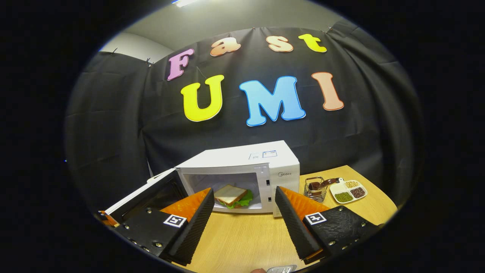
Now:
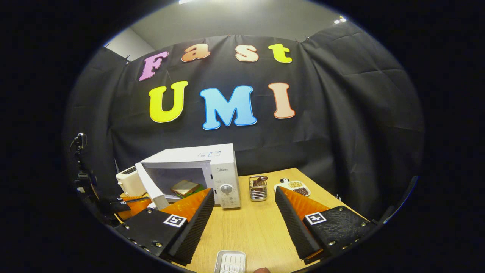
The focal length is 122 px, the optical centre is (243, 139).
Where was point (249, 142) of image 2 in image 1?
[300, 138]
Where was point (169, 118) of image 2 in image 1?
[207, 115]
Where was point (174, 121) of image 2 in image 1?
[213, 119]
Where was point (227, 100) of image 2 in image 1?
[271, 92]
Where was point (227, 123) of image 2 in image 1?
[274, 118]
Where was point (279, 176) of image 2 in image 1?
[333, 175]
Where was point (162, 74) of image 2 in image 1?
[192, 71]
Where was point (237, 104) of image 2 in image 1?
[282, 97]
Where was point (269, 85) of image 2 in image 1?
[312, 75]
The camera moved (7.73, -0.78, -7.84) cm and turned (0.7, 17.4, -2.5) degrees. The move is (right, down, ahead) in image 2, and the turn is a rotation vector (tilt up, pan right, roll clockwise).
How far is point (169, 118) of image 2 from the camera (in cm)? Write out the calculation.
Match in image 1: (207, 115)
Lens distortion: too large to triangulate
Depth by eye ≈ 69.0 cm
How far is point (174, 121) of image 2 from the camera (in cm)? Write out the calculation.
Match in image 1: (213, 119)
Lens distortion: too large to triangulate
Depth by eye ≈ 70.1 cm
